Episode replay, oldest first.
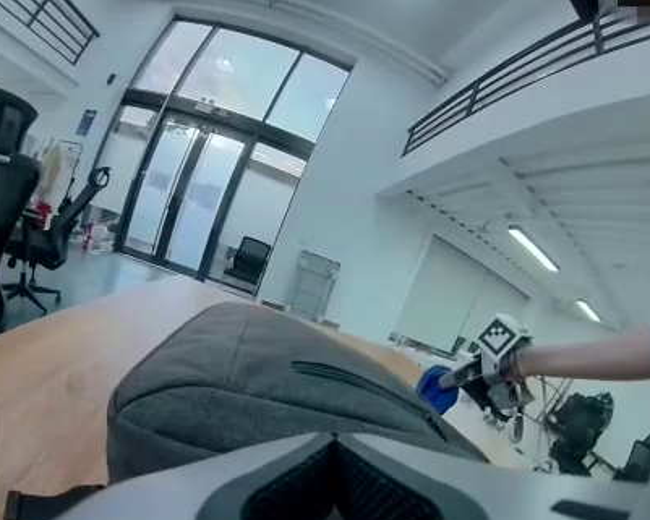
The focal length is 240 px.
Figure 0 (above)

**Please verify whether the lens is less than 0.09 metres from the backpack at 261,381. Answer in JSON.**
{"value": false}

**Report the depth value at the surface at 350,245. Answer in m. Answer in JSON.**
{"value_m": 4.0}

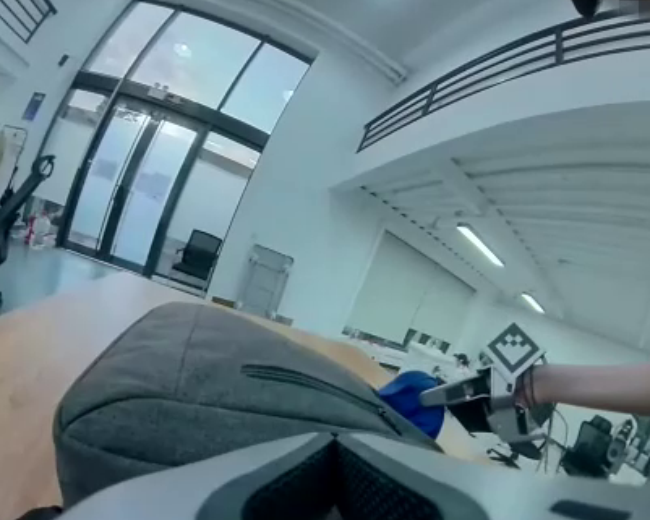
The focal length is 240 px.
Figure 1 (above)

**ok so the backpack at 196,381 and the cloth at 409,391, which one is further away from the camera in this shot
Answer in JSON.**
{"value": "cloth"}

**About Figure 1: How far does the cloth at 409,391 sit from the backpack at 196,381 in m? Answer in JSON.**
{"value_m": 0.3}

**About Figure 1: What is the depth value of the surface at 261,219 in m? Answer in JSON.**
{"value_m": 3.8}

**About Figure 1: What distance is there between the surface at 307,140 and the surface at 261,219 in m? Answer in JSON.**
{"value_m": 1.5}

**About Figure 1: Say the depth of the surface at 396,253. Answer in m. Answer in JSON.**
{"value_m": 4.8}

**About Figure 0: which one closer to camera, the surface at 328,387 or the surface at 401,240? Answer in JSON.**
{"value": "surface at 328,387"}

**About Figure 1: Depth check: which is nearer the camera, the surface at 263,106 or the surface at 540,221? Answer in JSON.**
{"value": "surface at 540,221"}

